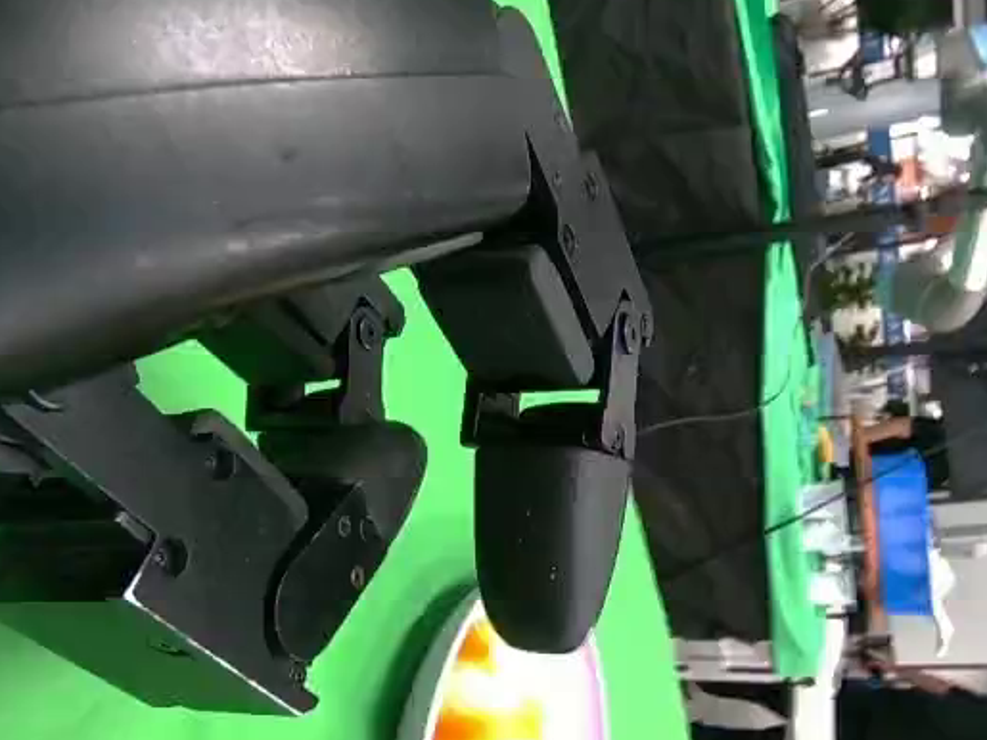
Is the width of the blue bin at <903, 493> larger than 20 cm? Answer yes or no.

no

Right or left? Which way must the blue bin at <903, 493> be moved for it to appear horizontally centred in the photo?

left

